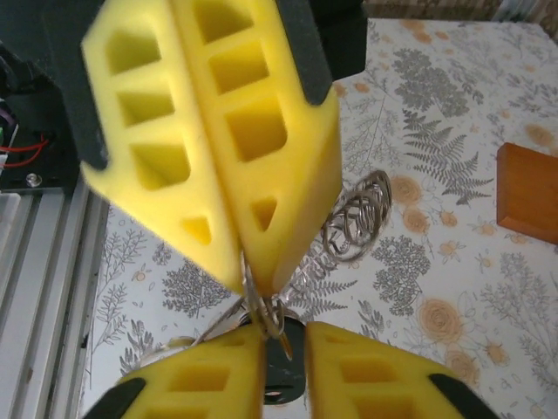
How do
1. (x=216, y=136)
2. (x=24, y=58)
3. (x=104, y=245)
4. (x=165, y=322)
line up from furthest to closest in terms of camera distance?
(x=104, y=245) > (x=165, y=322) > (x=24, y=58) > (x=216, y=136)

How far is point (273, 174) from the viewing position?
0.062 metres

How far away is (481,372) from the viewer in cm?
29.3

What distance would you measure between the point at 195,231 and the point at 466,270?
1.157 feet

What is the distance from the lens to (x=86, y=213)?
345mm

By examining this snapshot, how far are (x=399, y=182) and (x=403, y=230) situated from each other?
63mm

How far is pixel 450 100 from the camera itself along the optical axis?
1.590ft

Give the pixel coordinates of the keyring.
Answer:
[266,312]

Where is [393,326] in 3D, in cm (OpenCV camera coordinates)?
(10.2, 10.6, 30.8)

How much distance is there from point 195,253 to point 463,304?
1.099 ft

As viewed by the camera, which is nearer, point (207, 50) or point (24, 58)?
point (207, 50)

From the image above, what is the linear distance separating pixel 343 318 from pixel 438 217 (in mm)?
163

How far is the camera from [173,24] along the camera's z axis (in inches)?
2.54

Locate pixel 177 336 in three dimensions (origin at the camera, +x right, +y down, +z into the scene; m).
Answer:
(-0.088, 0.107, 0.286)

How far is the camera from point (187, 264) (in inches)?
12.62

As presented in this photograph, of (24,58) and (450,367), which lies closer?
(24,58)

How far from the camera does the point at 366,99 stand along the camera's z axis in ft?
1.535

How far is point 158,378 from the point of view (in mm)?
65
